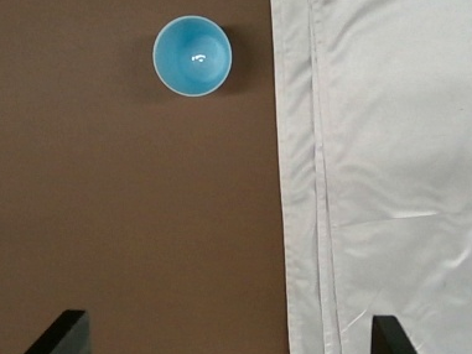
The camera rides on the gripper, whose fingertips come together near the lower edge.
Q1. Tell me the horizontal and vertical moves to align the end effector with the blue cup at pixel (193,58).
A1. I'd say 67mm to the left and 139mm up.

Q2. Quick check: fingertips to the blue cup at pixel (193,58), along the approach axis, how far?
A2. Close to 392mm.

